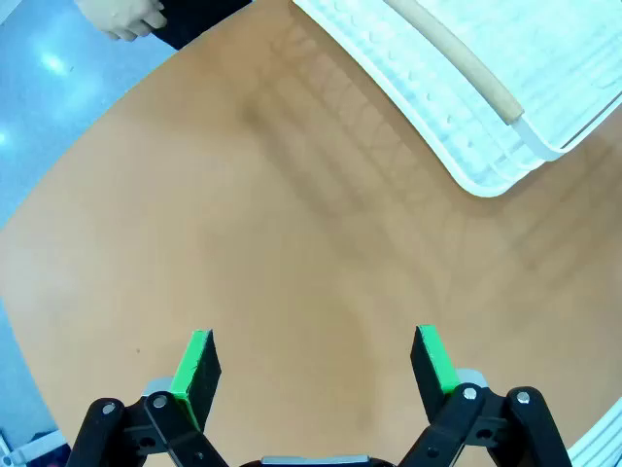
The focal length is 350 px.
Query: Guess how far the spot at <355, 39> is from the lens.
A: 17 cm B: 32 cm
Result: B: 32 cm
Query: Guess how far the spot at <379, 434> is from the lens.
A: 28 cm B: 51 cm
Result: A: 28 cm
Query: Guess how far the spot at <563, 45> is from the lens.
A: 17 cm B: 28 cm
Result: B: 28 cm
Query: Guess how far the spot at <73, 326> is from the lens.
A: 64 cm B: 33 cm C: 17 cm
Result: B: 33 cm
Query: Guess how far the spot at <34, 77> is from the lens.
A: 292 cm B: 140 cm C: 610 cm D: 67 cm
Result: B: 140 cm
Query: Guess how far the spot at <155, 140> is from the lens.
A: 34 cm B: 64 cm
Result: A: 34 cm
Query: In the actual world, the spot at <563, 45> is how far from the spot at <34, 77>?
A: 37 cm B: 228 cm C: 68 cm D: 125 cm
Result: B: 228 cm
